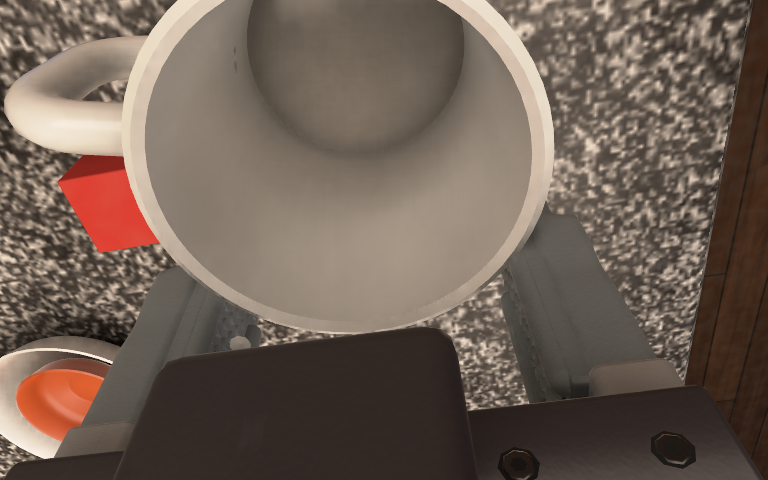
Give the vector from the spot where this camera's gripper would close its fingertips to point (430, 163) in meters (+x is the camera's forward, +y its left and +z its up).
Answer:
(0.010, -0.018, 0.018)

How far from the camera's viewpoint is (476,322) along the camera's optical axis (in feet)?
1.936

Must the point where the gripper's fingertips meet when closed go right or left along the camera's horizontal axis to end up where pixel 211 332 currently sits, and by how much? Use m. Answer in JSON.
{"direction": "left", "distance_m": 0.032}

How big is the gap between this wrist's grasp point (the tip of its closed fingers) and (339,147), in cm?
4.5

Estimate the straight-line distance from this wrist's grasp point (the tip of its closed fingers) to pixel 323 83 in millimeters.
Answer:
53

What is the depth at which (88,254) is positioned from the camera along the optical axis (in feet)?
1.753

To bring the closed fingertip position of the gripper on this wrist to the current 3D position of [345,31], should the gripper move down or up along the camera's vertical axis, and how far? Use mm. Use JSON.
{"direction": "up", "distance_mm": 59}

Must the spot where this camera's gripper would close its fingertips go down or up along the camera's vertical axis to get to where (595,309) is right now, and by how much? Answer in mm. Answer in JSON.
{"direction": "down", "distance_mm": 17}

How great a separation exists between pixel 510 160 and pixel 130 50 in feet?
0.348

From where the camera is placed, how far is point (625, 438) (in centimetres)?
6.6

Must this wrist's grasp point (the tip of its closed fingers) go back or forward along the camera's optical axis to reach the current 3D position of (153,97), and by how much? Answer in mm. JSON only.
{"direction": "back", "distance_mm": 61}

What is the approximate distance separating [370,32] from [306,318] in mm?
95

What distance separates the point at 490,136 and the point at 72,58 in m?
0.104

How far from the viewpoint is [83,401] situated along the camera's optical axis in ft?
2.079

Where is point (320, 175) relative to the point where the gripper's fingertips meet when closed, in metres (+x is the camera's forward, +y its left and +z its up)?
(0.018, 0.017, 0.016)

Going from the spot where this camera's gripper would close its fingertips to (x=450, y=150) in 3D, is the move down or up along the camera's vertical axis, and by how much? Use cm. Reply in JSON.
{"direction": "up", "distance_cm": 2.1}

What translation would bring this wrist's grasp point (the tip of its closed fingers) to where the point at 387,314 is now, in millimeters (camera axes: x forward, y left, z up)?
(-33, -4, -22)

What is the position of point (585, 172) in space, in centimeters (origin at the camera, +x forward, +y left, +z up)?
(48.8, -17.8, 6.0)

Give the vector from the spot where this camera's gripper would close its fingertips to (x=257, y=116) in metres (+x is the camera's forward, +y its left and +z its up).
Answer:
(0.014, 0.036, 0.034)

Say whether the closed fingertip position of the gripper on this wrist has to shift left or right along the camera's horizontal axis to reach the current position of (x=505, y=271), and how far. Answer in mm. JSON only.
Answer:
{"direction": "right", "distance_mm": 34}
